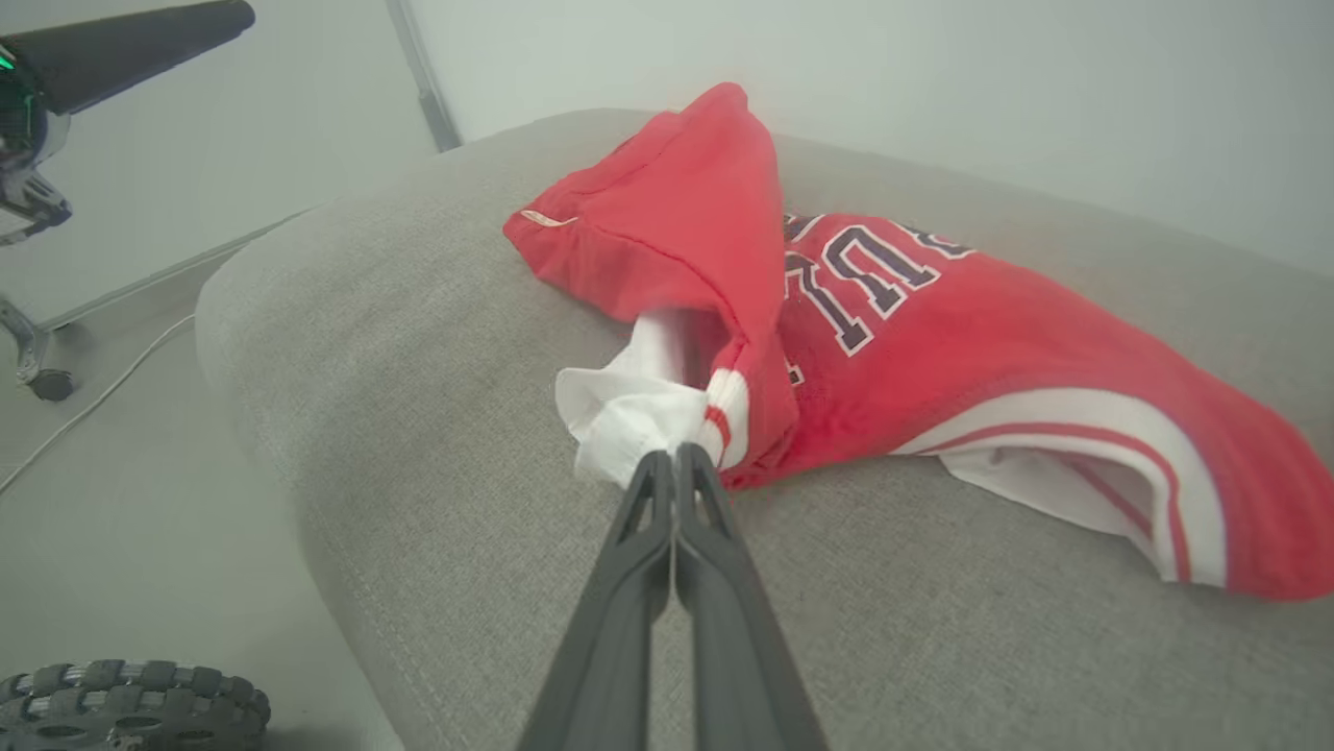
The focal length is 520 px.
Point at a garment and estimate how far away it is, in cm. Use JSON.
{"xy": [882, 342], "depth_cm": 18.5}
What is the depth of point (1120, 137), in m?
0.45
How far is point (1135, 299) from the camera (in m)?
0.24
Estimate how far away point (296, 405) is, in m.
0.30
